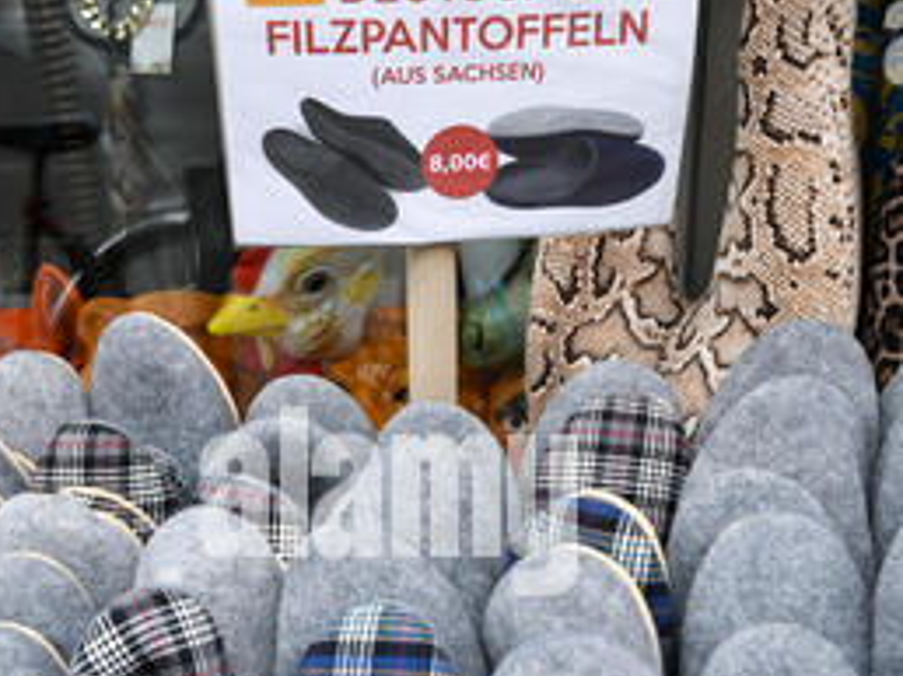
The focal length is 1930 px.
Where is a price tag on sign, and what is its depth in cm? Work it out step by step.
Location: (453, 68)
Opposite edges: (222, 89), (694, 47)
Size in the image = sqrt((694 - 222)**2 + (89 - 47)**2) = 474 px
Real size ~ 29.8 cm
Distance = focal length * real size / size in the image = 1930 * 29.8 / 474 = 121.3 cm
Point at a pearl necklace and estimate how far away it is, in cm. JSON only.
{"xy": [141, 1], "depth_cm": 183.2}
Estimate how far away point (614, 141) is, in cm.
124.1
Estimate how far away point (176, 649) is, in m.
0.96
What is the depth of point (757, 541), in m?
0.98
